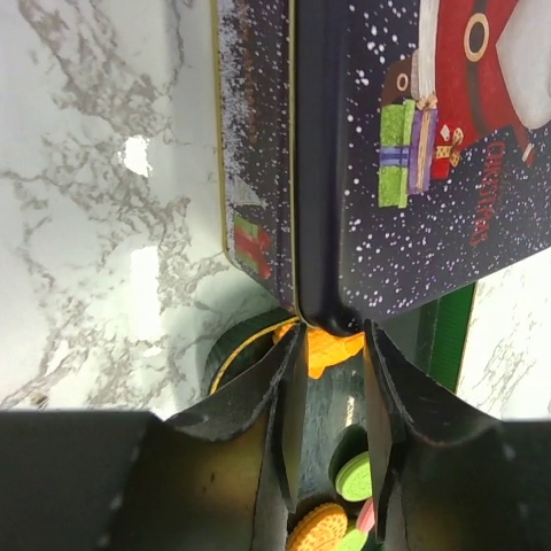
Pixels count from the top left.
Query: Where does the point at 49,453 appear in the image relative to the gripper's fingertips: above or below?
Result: below
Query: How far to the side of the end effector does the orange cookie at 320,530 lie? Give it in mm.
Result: 10 mm to the left
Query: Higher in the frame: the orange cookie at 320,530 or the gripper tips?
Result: the gripper tips
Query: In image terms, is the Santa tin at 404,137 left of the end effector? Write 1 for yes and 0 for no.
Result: 0
